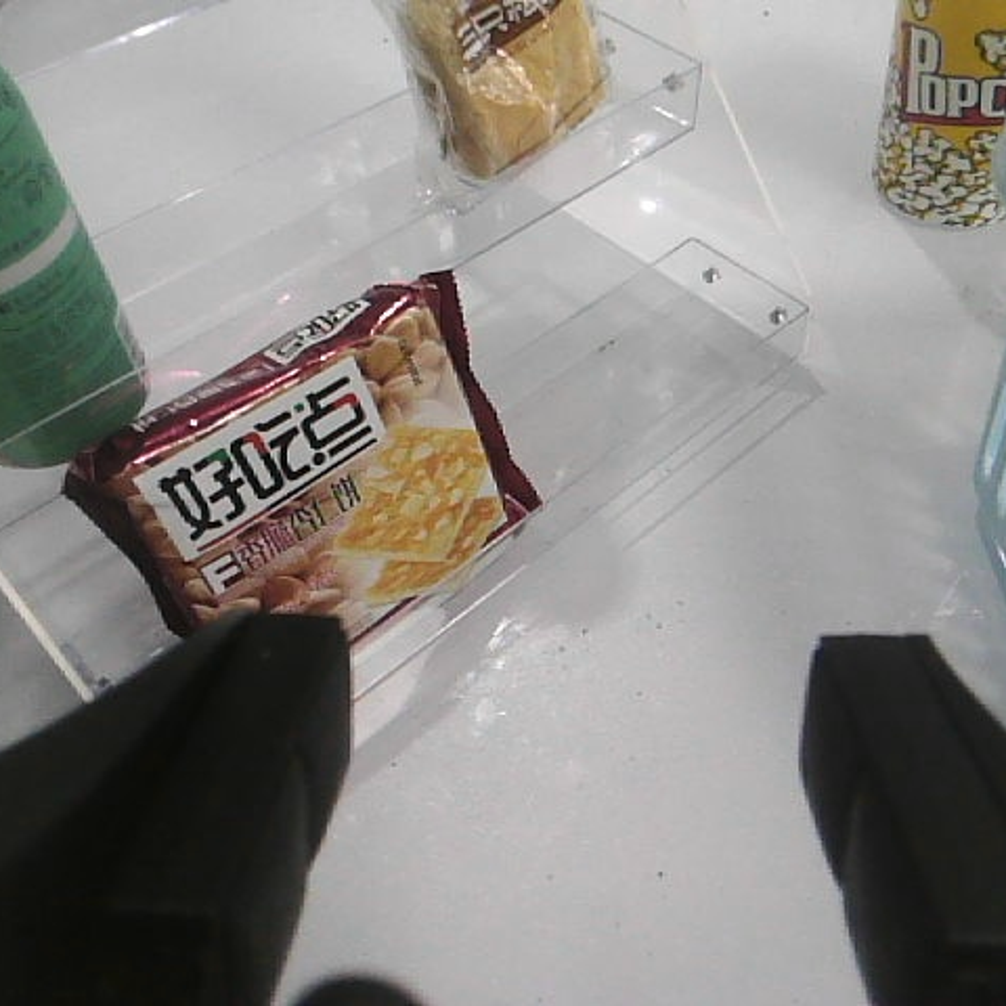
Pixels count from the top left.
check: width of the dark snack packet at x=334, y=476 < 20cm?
Yes
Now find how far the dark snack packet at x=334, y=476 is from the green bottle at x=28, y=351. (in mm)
About 101mm
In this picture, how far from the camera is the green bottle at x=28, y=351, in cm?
About 31.6cm
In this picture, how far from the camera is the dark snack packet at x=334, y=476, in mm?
About 360mm
